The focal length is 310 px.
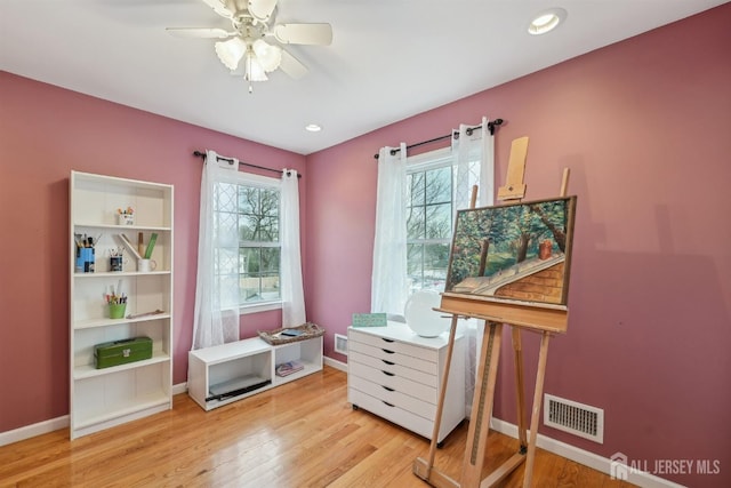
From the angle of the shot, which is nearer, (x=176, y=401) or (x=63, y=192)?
(x=63, y=192)

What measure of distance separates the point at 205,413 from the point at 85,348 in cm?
102

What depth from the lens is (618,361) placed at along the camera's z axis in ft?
5.89

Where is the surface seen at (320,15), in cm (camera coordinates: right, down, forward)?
(-23, -118, 162)

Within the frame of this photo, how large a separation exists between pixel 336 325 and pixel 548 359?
211cm

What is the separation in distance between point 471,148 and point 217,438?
279cm

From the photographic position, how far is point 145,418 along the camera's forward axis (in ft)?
7.93

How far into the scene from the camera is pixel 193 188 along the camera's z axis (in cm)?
294

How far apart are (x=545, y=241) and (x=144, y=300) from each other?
9.86 ft

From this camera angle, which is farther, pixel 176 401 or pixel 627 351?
pixel 176 401

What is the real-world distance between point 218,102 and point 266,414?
2.54 m

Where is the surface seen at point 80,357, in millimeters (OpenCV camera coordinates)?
(-2139, 849, 2346)

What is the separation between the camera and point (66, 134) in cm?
230

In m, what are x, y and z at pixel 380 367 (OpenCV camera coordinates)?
(0.12, 0.94, 2.38)

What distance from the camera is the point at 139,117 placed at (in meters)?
2.62

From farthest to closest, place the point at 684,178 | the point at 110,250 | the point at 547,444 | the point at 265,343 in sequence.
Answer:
the point at 265,343 > the point at 110,250 > the point at 547,444 > the point at 684,178

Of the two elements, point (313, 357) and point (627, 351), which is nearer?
point (627, 351)

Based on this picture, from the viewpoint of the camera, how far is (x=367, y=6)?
1.56 meters

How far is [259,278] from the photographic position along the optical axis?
3.47 meters

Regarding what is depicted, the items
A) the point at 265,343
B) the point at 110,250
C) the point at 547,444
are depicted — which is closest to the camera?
the point at 547,444

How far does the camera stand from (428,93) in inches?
94.6

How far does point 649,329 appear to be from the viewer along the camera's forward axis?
1.71 m

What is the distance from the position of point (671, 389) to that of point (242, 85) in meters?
3.22
